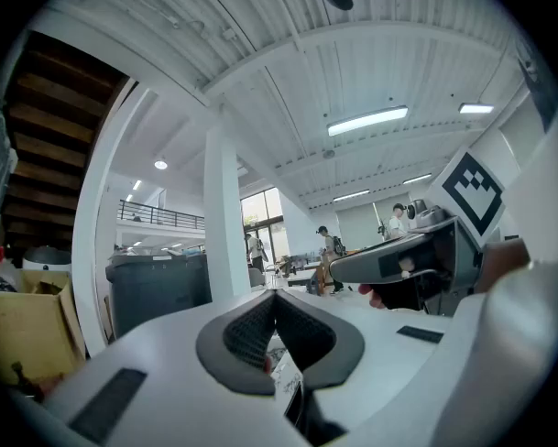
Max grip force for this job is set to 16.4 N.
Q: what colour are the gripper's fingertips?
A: They're dark grey to black.
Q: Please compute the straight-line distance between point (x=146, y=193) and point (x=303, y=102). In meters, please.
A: Around 6.34 m
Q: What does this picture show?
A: A wide-angle view past a gripper into a bright indoor workspace with a high white ceiling, a few people and assorted equipment.
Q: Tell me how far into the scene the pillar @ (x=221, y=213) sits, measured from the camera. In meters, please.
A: Around 0.96 m
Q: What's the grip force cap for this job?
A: 16.4 N
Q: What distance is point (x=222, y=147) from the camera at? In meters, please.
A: Around 1.07 m
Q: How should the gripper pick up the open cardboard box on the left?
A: Grip it gently by a side wall and keep it upright so nothing spills out.
